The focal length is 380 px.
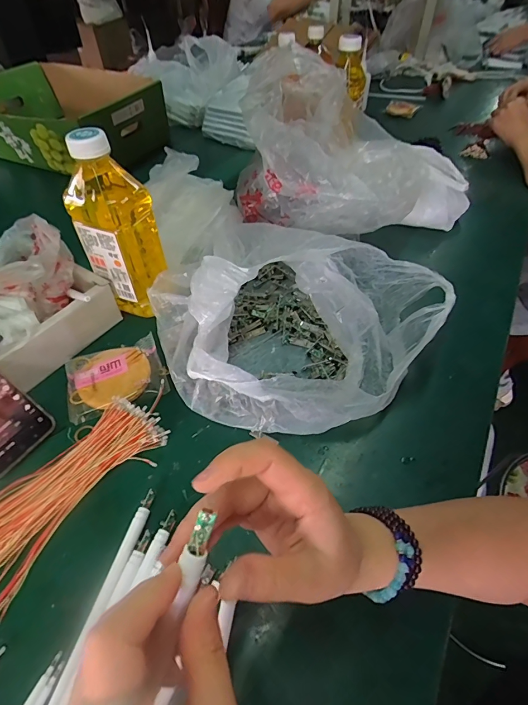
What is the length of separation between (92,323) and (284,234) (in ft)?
0.91

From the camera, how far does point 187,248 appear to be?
560mm

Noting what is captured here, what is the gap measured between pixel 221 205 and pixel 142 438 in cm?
38.6

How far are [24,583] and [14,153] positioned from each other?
0.92 metres

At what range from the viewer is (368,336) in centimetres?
43.6

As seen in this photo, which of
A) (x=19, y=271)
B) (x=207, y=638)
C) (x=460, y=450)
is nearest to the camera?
(x=207, y=638)

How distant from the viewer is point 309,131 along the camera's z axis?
570 mm

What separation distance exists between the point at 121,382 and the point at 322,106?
515mm

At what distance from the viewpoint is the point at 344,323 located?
0.47 meters

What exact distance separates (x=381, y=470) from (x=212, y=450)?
17.2cm

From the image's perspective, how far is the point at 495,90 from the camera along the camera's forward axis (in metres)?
1.15

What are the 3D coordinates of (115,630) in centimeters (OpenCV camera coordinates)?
(-5.0, 9.3, 12.7)

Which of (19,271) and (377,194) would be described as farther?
(377,194)

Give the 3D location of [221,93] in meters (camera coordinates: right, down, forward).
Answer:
(-0.106, -0.653, 0.955)

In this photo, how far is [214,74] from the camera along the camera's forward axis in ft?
3.56

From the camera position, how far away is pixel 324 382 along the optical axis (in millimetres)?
391

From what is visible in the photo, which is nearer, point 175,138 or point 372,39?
point 175,138

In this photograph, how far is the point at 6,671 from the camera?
0.28 m

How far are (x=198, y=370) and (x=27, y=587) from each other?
0.768 ft

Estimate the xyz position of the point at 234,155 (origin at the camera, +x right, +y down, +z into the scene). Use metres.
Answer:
(-0.073, -0.484, 0.932)

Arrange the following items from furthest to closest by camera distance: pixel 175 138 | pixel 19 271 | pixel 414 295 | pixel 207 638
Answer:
pixel 175 138 → pixel 414 295 → pixel 19 271 → pixel 207 638

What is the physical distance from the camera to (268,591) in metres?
0.17

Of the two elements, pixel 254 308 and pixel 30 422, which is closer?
pixel 30 422
